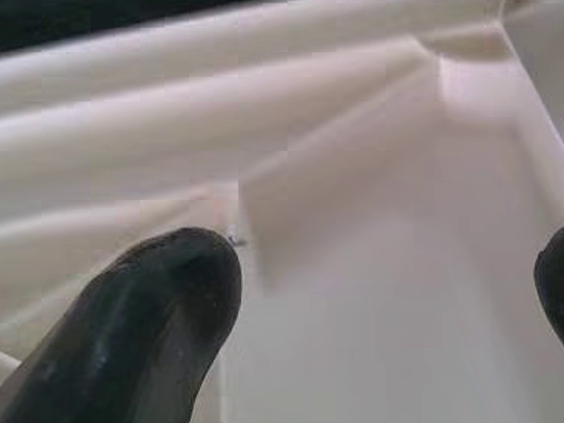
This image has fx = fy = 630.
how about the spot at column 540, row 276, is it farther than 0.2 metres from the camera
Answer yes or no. no
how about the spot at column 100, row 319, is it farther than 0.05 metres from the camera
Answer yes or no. yes
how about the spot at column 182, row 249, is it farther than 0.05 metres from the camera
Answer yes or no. yes
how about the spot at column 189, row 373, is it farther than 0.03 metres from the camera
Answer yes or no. yes
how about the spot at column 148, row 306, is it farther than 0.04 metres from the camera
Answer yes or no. yes
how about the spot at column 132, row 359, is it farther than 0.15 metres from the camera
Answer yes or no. no
